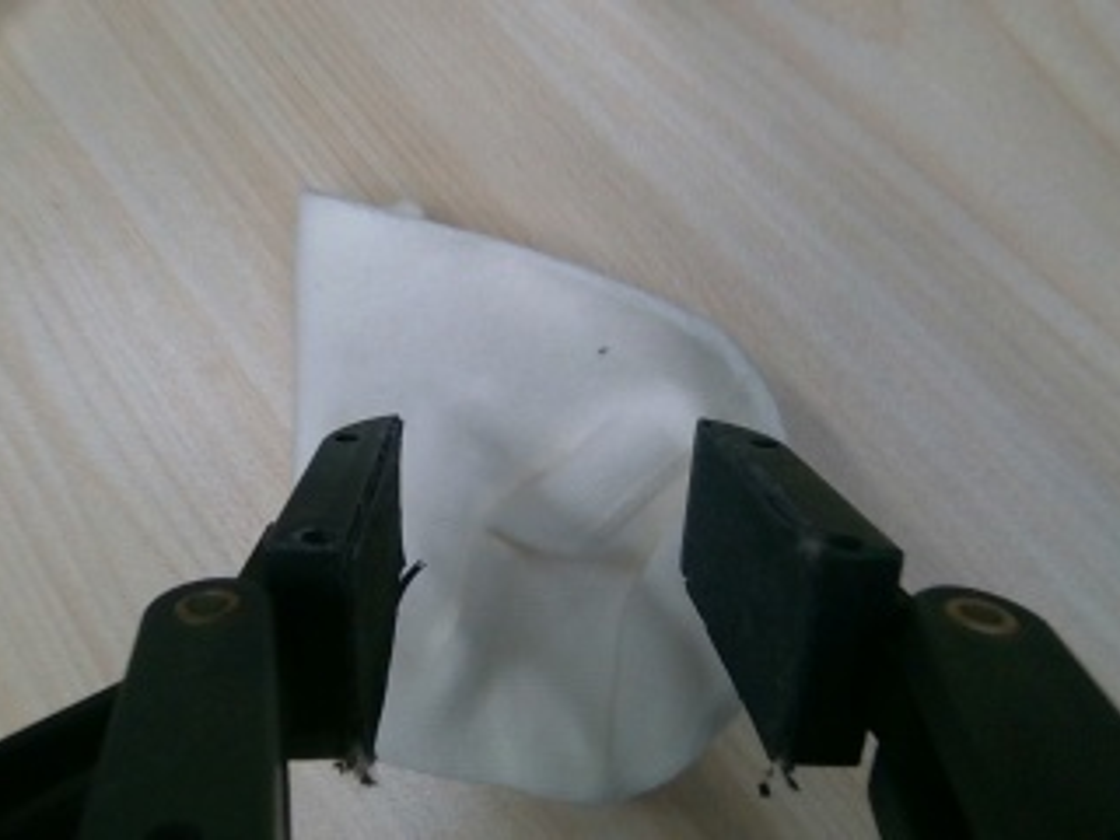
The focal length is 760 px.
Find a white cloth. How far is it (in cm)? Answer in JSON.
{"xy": [547, 376], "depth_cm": 11.7}
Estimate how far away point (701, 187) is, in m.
0.139
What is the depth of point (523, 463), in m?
0.120
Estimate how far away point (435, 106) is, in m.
0.147
